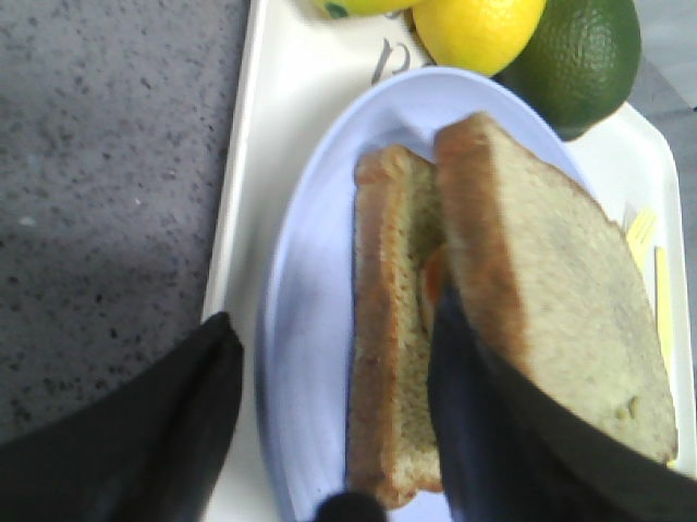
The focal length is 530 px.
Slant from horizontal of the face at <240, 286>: 6 degrees
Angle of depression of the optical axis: 48 degrees
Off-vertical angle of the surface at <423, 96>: 45 degrees
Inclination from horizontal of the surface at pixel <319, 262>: 6 degrees
